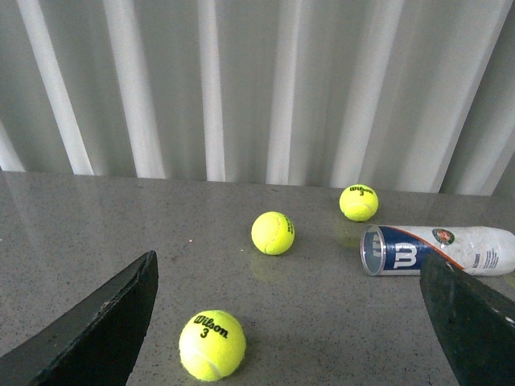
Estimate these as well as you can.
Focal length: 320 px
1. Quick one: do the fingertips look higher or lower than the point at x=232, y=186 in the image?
The fingertips are lower in the image.
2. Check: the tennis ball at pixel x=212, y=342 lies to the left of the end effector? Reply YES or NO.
YES.
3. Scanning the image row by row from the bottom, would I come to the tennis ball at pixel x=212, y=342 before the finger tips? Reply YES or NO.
YES.
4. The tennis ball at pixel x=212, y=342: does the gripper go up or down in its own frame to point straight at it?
You'd move down.
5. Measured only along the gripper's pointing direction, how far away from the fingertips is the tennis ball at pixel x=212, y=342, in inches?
4.7 inches along the approach axis.
